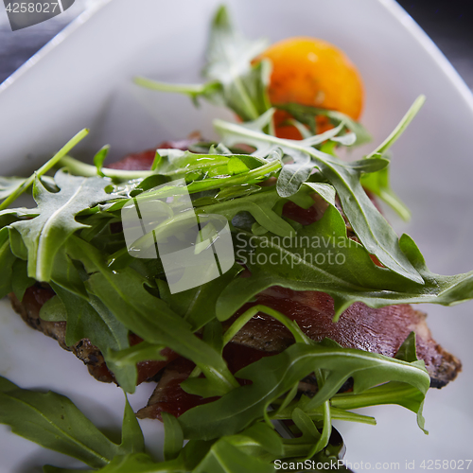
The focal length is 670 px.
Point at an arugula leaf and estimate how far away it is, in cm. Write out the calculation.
Pixel: (287, 376)
Opposite edges: (179, 417), (419, 362)
Size in pixels = sqrt((419 - 179)^2 + (417 - 362)^2) = 246 px
Actual size ≈ 6.2 cm
Distance = focal length * actual size / size in pixels = 670 * 6.2 / 246 = 16.9 cm
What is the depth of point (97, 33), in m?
0.239
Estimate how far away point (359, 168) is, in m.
0.197
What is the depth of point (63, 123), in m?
0.234
